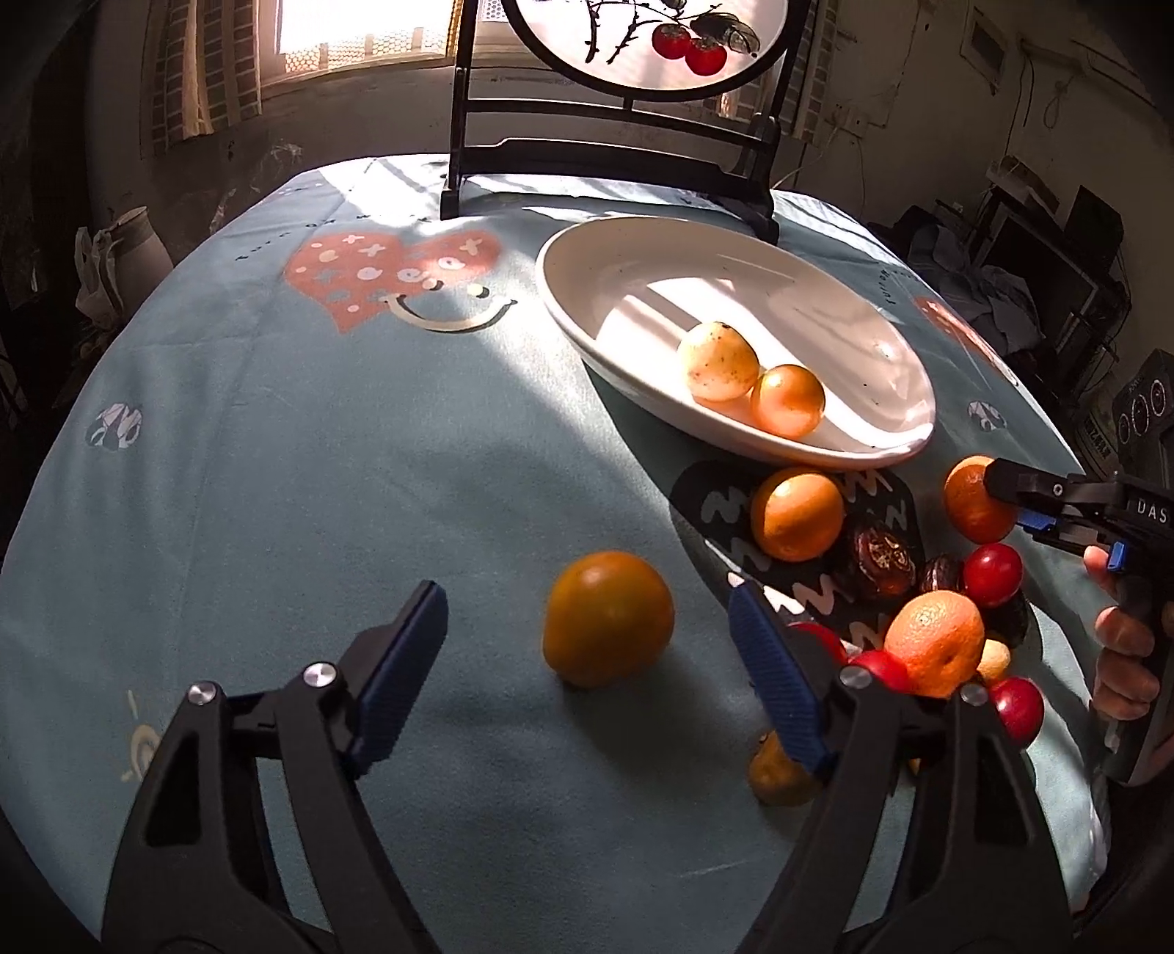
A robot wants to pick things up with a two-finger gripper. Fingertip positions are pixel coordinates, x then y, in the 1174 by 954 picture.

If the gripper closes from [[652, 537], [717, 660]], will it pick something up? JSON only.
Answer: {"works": false, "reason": "slips"}

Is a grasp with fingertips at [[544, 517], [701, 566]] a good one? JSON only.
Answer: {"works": false, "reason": "misses"}

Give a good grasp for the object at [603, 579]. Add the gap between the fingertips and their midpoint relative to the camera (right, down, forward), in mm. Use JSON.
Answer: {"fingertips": [[521, 580], [682, 679]], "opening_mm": 60, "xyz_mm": [4, 51, 132]}

